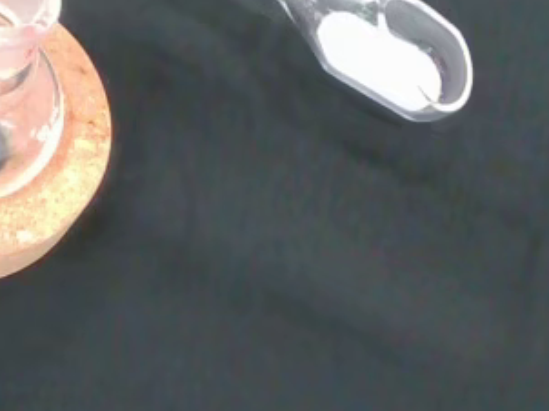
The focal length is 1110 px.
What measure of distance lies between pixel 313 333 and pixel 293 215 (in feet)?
0.13

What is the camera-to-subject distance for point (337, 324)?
34.8 centimetres

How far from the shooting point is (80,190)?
0.30 m

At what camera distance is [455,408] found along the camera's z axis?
0.36m

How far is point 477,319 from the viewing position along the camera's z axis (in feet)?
1.22

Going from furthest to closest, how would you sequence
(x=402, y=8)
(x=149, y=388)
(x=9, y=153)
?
(x=402, y=8) → (x=149, y=388) → (x=9, y=153)

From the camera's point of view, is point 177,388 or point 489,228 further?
point 489,228

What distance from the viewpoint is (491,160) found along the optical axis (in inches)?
15.51

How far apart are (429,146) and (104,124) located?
0.416 ft

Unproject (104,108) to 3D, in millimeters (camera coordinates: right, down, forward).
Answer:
(-48, -27, 310)

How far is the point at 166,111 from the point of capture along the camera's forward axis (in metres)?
0.35

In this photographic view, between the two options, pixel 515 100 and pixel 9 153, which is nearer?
pixel 9 153

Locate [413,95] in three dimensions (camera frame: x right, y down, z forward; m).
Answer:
(0.047, -0.037, 0.378)

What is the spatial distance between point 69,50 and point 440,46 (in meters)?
0.13

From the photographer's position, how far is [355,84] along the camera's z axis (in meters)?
0.38

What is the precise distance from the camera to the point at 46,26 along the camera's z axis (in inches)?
9.71

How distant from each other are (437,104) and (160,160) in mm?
98
